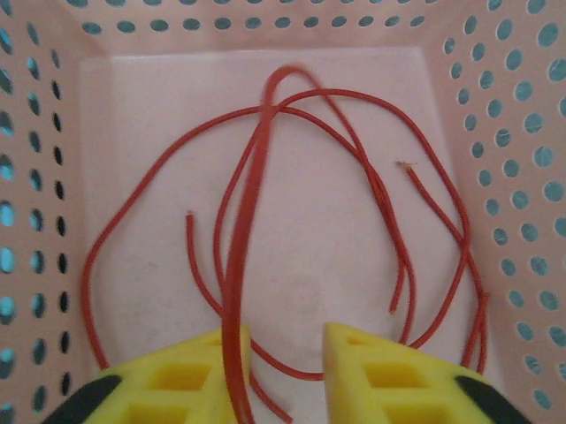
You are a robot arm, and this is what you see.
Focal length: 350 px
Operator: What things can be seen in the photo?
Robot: Red strands, a perforated basket, yellow gripper fingers
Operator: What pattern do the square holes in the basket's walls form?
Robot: The holes are round or oval, not square; they're in rows
Operator: Give the 3D distance separating pixel (357, 119) and the pink basket at (35, 176). Round it.
Robot: Looks like 6 inches.
Operator: Checking: how far is pixel (415, 206) from my camera right now? Round it.
Robot: It's about 7 inches away.
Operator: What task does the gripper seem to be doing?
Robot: It seems to be picking up cords from a basket or placing them in it.
